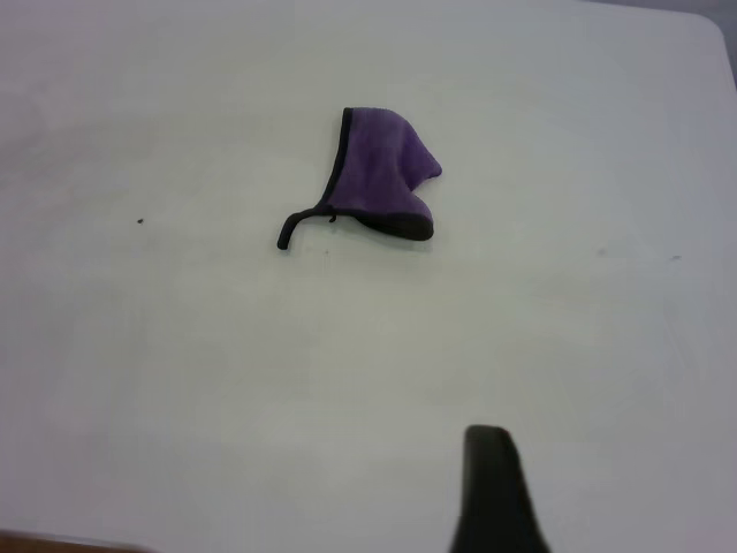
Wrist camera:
Of the point at (x=268, y=536) and the point at (x=582, y=339), the one nearer the lens is the point at (x=268, y=536).
Of the point at (x=500, y=373) and the point at (x=308, y=122), the one nearer the lens is the point at (x=500, y=373).
Of the point at (x=623, y=164) and the point at (x=76, y=444), the one nearer the lens is the point at (x=76, y=444).
The distance from the camera to the point at (x=97, y=479) is 462 millimeters.
A straight line from the point at (x=308, y=122) to the point at (x=268, y=536) would be 348 millimeters long.
The distance separating the point at (x=582, y=339) and the point at (x=76, y=444) is roughly 365 millimeters.
A straight line from the point at (x=623, y=164) to the point at (x=500, y=373) would be 233 millimeters long.
